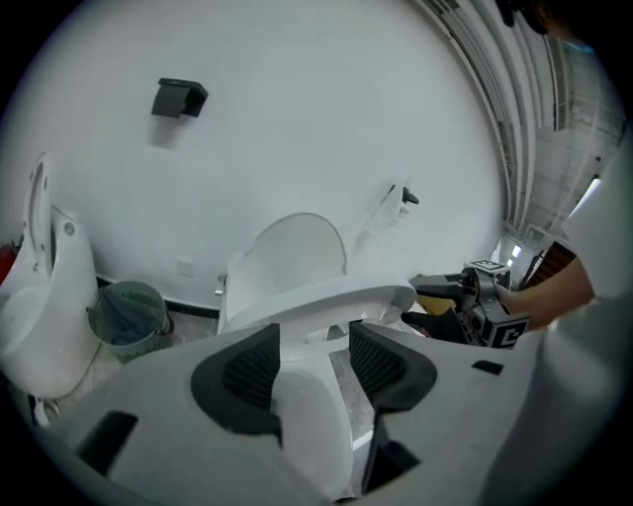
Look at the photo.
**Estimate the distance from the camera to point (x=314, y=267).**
43.4cm.

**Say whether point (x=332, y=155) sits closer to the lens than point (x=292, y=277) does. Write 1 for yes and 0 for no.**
0

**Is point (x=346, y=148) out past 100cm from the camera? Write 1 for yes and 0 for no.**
0

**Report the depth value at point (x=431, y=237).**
110.2cm.

